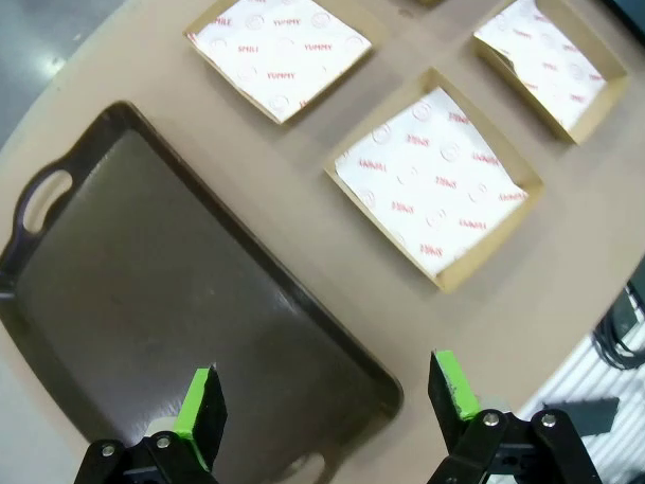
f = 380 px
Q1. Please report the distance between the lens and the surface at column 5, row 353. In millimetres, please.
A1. 344 millimetres

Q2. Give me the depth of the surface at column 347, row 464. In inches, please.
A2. 12.7 inches

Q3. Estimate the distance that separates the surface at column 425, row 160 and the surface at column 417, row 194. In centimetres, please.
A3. 3.2 centimetres

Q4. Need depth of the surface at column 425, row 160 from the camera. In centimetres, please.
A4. 32.7 centimetres

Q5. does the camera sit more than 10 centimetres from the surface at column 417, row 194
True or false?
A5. True

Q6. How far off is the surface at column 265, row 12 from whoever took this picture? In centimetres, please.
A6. 33.5 centimetres

